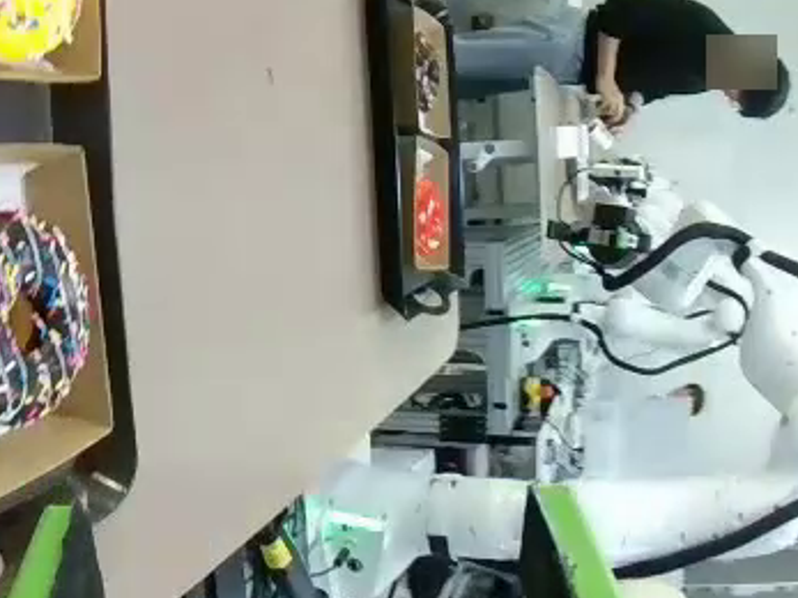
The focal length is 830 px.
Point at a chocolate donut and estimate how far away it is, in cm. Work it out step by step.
Location: (5, 369)
Endpoints: (1, 212), (1, 424)
Apparent span = 424 - 212 = 212 px
True span ≈ 8.9 cm
Depth = focal length * true span / apparent span = 830 * 8.9 / 212 = 34.8 cm
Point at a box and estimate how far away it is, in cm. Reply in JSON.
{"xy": [21, 456], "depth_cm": 35.8}
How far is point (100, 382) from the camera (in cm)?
40.1
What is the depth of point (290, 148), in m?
0.692
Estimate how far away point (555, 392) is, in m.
2.967
